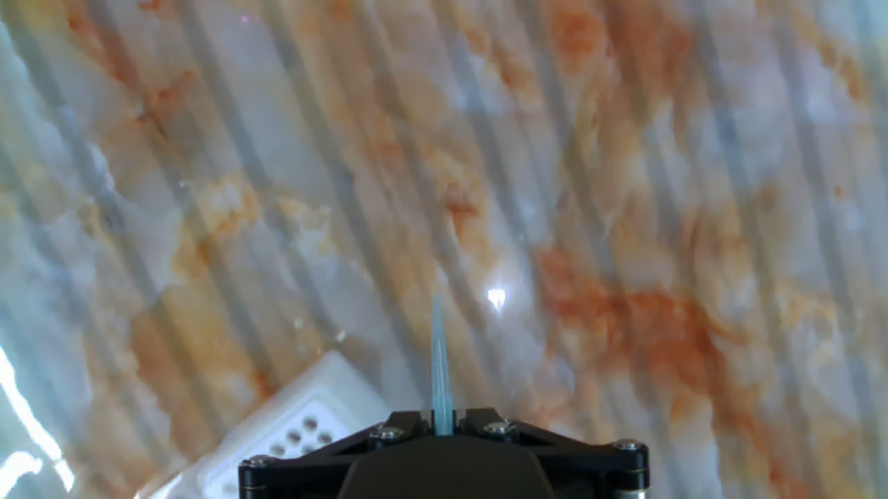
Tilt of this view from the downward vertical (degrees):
13
